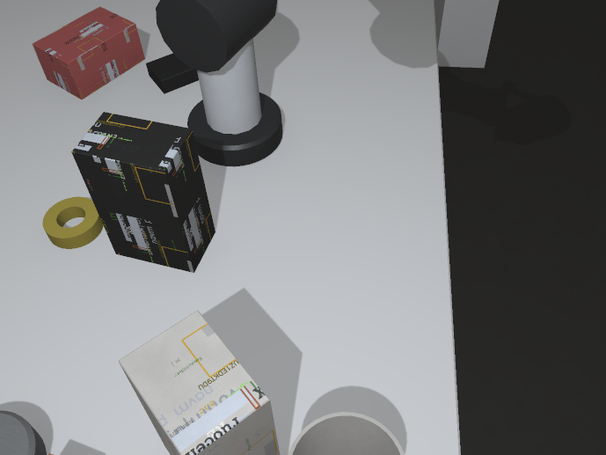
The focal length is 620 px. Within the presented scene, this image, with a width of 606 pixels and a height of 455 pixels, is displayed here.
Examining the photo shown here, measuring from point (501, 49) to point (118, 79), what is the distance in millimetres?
1866

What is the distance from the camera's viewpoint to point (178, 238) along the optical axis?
633 millimetres

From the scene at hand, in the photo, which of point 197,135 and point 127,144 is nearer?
point 127,144

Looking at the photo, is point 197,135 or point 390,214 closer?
point 390,214

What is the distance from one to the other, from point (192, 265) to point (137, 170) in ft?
0.452

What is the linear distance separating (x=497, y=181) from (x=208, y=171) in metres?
1.368

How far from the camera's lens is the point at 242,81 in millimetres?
715

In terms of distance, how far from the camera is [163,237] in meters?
0.641

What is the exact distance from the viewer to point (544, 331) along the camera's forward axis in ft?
5.207

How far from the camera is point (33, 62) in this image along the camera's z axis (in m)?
0.941

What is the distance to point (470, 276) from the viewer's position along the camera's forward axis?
67.14 inches

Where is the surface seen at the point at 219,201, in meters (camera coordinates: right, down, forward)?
(-0.099, -0.030, 0.743)

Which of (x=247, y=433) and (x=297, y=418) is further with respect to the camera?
(x=297, y=418)

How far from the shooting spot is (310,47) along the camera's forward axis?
941 millimetres

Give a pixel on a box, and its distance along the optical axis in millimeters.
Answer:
(206, 407), 409 millimeters

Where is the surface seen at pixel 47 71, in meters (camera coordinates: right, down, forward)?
(-0.361, -0.221, 0.889)

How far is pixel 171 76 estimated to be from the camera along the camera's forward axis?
2.850 ft

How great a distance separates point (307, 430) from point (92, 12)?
70.9 cm
